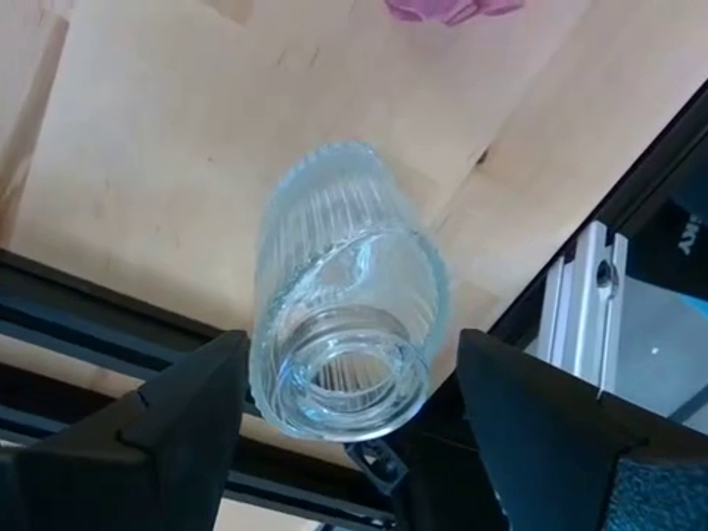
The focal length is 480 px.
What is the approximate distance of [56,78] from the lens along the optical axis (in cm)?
13.6

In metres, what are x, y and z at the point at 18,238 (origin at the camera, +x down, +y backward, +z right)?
(-0.010, -0.160, -0.120)

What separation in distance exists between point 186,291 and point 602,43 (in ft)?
0.55

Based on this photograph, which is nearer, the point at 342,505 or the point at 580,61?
the point at 580,61

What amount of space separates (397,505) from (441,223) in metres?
0.11

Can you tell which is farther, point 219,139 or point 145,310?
point 145,310

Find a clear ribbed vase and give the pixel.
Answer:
(348, 280)

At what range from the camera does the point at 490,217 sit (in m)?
0.19

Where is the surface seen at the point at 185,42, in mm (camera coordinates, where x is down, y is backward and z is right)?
(-66, -137, -50)

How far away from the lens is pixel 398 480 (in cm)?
18.9

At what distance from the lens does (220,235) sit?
0.17 meters

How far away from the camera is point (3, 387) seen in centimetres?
17.6

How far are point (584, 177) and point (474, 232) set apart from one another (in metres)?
0.04

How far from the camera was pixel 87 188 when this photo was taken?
15.5 cm

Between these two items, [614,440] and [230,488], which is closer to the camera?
[614,440]

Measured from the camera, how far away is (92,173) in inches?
6.00

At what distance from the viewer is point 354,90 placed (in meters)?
0.15

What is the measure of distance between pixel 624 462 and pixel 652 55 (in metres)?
0.15
